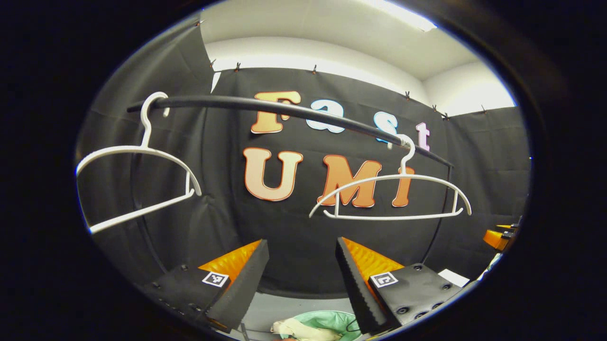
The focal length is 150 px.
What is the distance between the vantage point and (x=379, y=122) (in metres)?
0.821

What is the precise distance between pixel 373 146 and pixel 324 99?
18.00 inches

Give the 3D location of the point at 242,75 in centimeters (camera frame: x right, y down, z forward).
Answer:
(-44.7, -81.4, 84.4)

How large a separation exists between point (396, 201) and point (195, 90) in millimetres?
1462

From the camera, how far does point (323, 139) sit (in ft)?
2.737

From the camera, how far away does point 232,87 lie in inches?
32.71

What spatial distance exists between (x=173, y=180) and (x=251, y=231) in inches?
21.86

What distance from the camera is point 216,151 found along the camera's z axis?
2.562 ft

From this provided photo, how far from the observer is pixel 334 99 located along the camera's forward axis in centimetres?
86.7

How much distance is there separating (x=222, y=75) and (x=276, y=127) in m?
0.717

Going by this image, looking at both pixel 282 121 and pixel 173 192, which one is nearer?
pixel 173 192

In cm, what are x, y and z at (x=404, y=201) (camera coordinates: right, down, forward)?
(66.5, 22.7, 81.6)

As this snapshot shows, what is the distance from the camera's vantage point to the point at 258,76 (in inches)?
33.51

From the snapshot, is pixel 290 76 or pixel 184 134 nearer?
pixel 184 134

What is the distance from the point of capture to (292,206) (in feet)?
2.686

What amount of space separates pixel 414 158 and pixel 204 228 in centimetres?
141.8

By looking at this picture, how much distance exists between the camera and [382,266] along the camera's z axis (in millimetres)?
79

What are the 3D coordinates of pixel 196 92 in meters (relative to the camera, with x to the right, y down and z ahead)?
(-0.640, -0.544, 0.622)

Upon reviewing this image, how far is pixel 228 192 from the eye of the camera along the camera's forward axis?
0.825m

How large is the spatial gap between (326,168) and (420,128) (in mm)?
771

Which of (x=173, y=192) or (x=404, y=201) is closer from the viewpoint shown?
(x=173, y=192)
